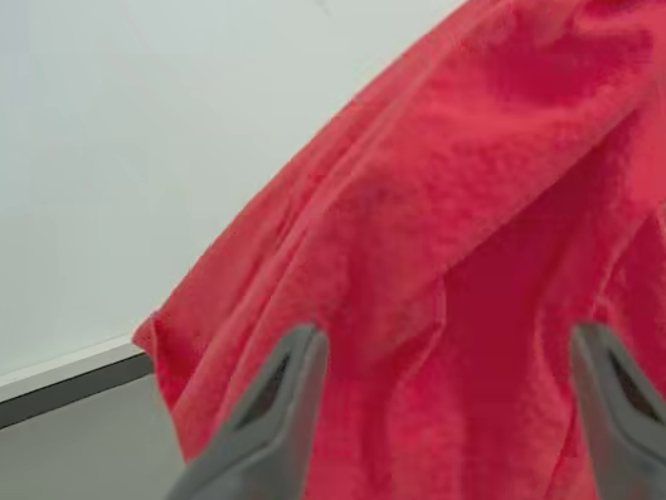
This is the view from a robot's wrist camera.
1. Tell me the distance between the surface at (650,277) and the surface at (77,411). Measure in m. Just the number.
0.761
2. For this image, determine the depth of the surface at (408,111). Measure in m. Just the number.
0.121
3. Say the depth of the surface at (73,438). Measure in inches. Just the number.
29.0
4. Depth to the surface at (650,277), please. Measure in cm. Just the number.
13.1
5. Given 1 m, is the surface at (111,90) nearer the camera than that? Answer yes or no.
Yes
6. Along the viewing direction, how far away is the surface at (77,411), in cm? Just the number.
76.8
